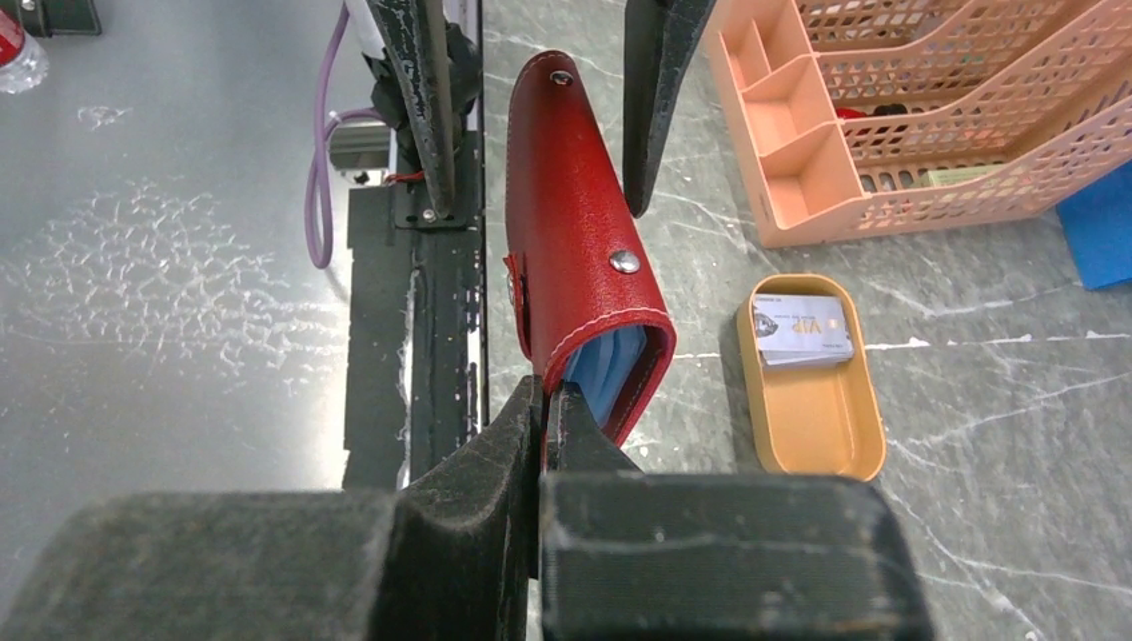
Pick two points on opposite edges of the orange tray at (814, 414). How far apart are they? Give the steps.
Physical span: about 11.2 cm
Edges: (748, 390), (868, 370)
Span in the image = sqrt((868 - 748)^2 + (390 - 370)^2) = 122 px
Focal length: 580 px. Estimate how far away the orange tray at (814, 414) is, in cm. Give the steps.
Distance from the camera = focal length * physical span / span in the image = 580 * 11.2 / 122 = 53.2 cm
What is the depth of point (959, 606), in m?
0.490
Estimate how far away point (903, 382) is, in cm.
55.4
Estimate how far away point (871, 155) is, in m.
0.611
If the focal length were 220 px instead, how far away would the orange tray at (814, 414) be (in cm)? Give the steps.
Distance from the camera = focal length * physical span / span in the image = 220 * 11.2 / 122 = 20.2 cm
